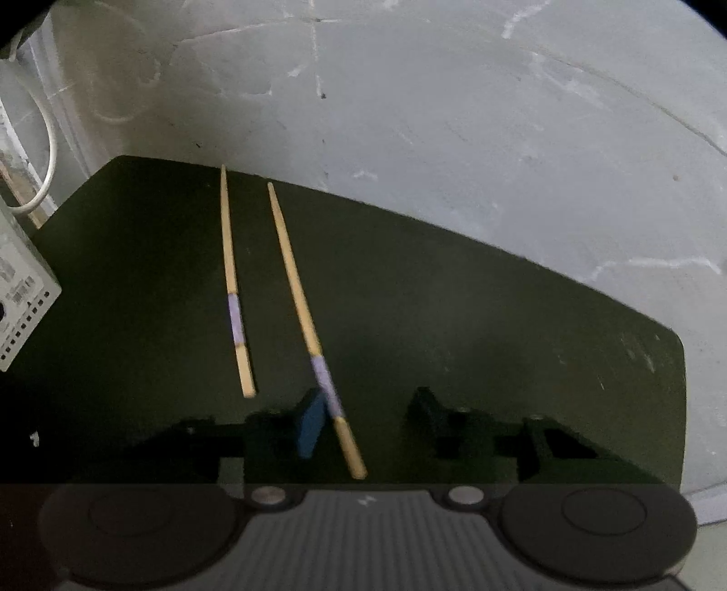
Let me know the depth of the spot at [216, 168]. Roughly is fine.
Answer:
Depth: 11 inches.
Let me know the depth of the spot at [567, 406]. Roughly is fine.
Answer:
Depth: 6 inches.
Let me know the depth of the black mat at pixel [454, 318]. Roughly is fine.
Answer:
Depth: 8 inches.
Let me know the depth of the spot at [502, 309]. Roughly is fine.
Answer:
Depth: 8 inches.
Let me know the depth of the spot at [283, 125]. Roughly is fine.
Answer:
Depth: 9 inches.
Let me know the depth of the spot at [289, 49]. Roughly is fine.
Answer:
Depth: 6 inches.
